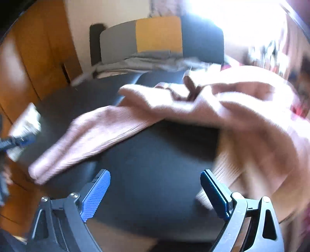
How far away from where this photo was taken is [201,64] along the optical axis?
3.019 feet

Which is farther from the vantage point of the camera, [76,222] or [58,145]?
[58,145]

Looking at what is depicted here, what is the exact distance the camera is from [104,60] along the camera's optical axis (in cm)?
99.4

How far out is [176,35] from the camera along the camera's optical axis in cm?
83.3

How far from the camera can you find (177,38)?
2.775 feet

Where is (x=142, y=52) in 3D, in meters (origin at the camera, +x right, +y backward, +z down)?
(-0.102, -0.947, -0.780)

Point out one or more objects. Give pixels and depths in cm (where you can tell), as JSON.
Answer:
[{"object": "pink knitted sweater", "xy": [222, 100]}, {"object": "grey-and-yellow cushion", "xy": [158, 35], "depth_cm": 83.5}, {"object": "black table", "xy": [155, 155]}]

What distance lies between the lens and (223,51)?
2.819 ft

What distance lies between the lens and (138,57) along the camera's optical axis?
0.966 meters

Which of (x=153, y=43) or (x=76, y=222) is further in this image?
(x=153, y=43)

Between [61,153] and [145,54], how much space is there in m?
1.074

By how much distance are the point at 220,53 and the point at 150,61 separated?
748 mm

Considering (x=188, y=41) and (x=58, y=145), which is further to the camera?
(x=188, y=41)

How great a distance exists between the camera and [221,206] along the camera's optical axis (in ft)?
0.225

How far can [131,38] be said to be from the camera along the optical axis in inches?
33.77

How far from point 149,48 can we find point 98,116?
97.2 centimetres

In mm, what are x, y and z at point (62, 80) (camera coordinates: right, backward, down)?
(-972, -907, -582)

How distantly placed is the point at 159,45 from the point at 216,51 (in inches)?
23.15
